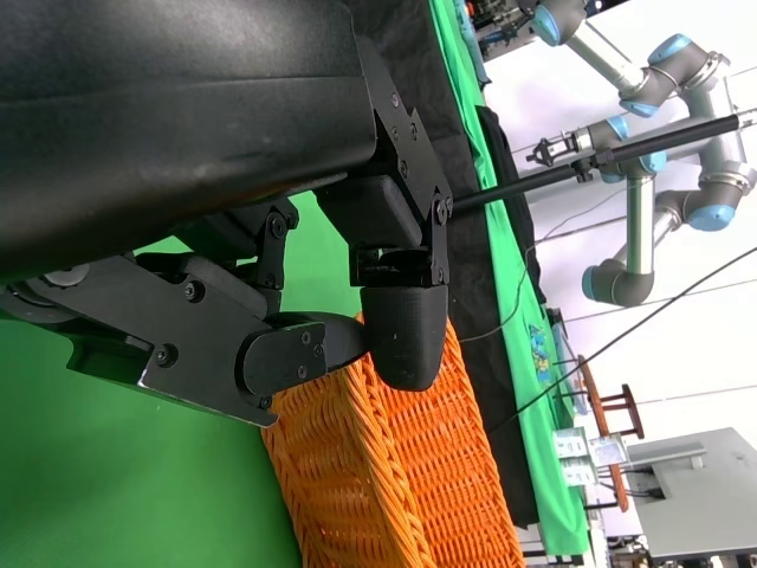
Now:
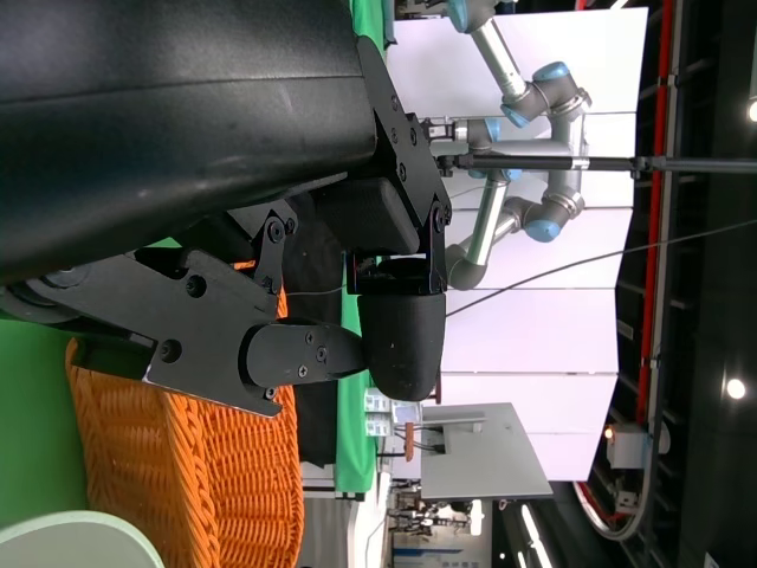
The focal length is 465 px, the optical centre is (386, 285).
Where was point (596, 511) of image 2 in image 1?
out of view
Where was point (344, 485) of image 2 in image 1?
[556, 547]
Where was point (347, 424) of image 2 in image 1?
[542, 474]
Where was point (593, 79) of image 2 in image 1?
[723, 39]
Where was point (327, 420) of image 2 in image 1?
[518, 474]
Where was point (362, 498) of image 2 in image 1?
[580, 561]
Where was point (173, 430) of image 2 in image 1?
[378, 482]
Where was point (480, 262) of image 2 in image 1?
[645, 270]
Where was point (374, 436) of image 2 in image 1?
[575, 485]
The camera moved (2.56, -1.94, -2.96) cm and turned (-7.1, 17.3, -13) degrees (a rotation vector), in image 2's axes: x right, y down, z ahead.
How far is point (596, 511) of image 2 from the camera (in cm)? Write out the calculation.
Match in image 1: out of view, so can't triangulate
Estimated depth ≈ 471.7 cm
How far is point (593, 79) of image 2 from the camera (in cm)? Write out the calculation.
Match in image 1: (723, 39)
Lens distortion: small
With the camera's turn undone = (723, 39) rotated by (7.1, -17.3, 13) degrees = (601, 70)
Disparity in y = 70 − 79 = -9 px, too small to triangulate
Estimated depth ≈ 185.3 cm
